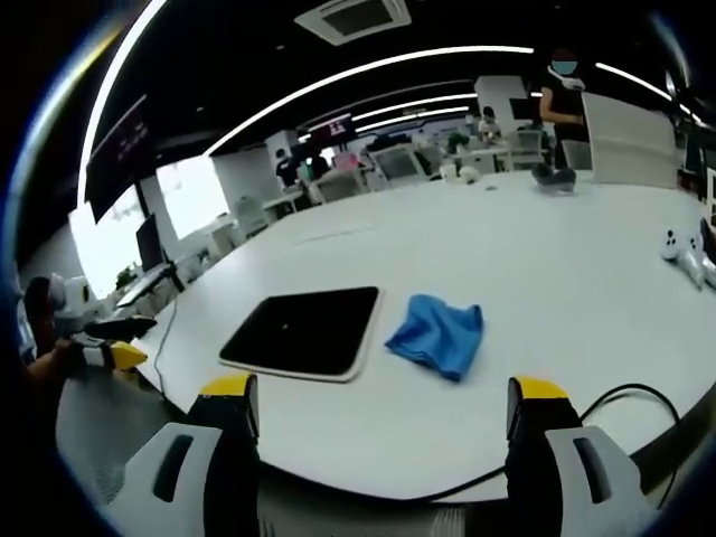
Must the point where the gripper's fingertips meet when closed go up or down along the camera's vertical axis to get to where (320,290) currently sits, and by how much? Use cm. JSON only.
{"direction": "up", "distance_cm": 2.9}

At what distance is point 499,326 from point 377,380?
0.131 metres

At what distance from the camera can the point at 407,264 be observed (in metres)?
0.378

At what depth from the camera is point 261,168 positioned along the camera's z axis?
5.728 meters

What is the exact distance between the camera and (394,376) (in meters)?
0.198

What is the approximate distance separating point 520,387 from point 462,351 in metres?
0.099

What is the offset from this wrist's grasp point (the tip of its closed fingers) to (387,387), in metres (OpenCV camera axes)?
(0.002, 0.043, 0.061)

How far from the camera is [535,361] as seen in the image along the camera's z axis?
15.8cm

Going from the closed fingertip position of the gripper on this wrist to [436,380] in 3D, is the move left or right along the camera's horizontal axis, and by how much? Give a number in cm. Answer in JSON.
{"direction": "right", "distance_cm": 4.3}

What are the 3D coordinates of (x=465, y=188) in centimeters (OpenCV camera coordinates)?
(35.5, -32.5, 80.4)

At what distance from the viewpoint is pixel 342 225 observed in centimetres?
73.0

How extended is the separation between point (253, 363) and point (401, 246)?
0.328 meters

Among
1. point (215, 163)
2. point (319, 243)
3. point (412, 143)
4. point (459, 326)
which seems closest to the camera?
point (459, 326)

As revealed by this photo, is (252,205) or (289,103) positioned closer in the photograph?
(252,205)

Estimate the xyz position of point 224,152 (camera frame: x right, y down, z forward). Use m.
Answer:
(-3.885, -3.204, 4.718)

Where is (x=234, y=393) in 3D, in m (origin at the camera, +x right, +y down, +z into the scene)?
(-0.058, 0.050, 0.079)

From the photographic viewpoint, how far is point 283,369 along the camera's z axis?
0.756ft

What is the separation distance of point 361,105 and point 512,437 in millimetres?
6233

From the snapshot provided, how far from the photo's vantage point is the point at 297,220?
1.106m

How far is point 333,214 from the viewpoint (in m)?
0.947

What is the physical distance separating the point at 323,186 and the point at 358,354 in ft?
6.957

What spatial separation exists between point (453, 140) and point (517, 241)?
3130 millimetres

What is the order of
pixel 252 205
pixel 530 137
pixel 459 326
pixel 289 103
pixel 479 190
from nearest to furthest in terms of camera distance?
pixel 459 326 → pixel 479 190 → pixel 530 137 → pixel 252 205 → pixel 289 103

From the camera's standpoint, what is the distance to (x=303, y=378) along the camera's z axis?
0.221 meters

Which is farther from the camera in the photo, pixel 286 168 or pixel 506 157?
pixel 286 168

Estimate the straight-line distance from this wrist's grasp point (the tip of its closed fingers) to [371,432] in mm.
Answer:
72

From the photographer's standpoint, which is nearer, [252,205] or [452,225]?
[452,225]
